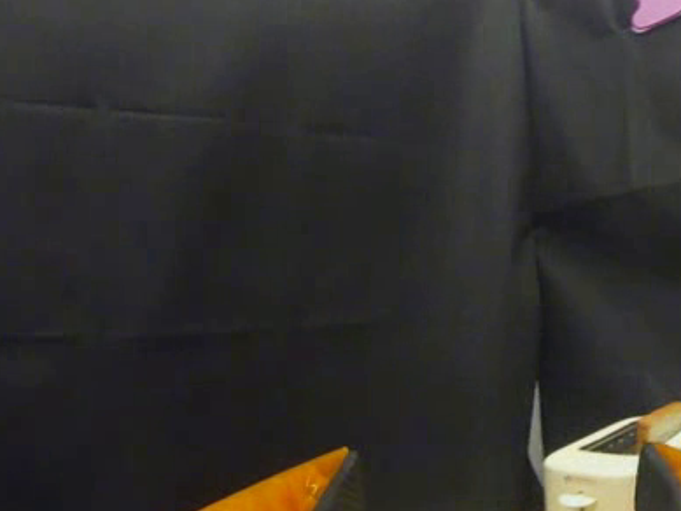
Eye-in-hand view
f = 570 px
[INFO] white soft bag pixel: not in frame
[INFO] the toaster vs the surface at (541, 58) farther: the surface at (541, 58)
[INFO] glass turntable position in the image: not visible
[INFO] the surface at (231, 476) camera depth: 769 mm
